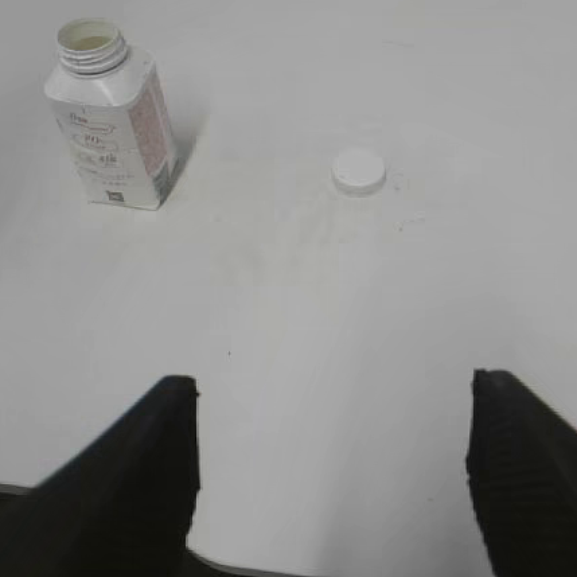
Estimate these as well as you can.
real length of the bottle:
124 millimetres
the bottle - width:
64 millimetres
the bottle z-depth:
389 millimetres
